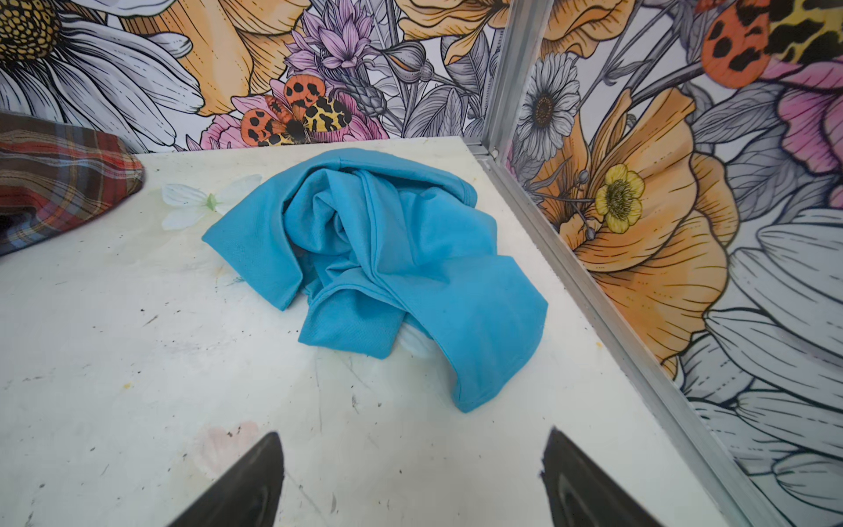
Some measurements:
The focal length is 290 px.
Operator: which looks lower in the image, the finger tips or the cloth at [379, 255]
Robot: The finger tips
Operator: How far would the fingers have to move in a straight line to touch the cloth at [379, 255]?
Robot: Roughly 12.1cm
